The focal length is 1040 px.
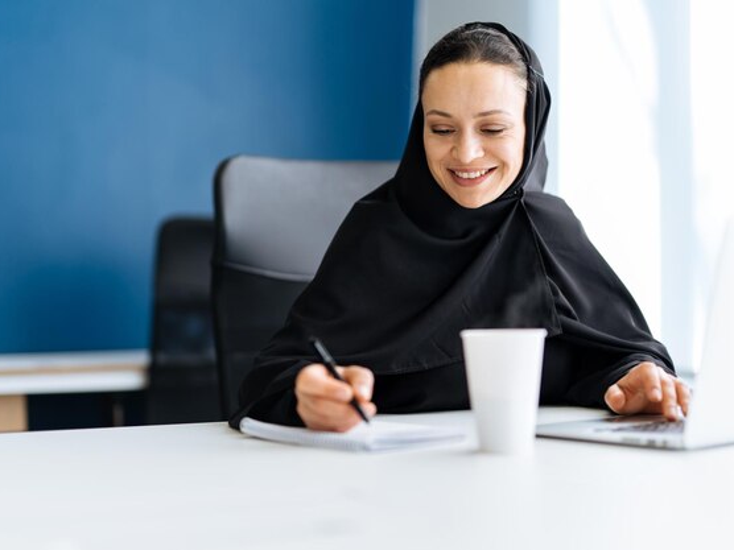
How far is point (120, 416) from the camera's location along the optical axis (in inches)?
113

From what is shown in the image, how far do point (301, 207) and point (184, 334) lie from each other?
2.71 feet

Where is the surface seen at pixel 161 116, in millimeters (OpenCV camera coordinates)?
(-632, -488, 3191)

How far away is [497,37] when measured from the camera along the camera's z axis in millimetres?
1686

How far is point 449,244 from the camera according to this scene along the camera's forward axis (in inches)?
63.8

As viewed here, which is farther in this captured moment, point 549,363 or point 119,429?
point 549,363

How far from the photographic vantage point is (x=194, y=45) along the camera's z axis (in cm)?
324

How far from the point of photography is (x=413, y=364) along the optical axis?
1.49 metres

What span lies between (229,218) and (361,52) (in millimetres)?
1552

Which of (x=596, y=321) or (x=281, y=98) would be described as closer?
(x=596, y=321)

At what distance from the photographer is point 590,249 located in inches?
68.6

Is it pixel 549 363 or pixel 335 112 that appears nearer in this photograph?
pixel 549 363

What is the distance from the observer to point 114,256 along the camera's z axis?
10.2ft

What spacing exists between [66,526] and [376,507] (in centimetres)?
23

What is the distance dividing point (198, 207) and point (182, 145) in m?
0.20

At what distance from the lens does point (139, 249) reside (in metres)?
3.16

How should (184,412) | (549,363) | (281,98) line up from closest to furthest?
(549,363)
(184,412)
(281,98)

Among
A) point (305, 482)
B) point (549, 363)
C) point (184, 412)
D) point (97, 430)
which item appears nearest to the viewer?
point (305, 482)

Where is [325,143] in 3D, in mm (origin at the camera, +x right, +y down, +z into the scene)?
(-138, -437, 3434)

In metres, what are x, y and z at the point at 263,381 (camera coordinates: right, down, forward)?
(-0.14, 0.14, 1.37)

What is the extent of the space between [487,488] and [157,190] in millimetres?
2486

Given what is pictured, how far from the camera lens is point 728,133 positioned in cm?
231

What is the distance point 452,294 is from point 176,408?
1.42 m
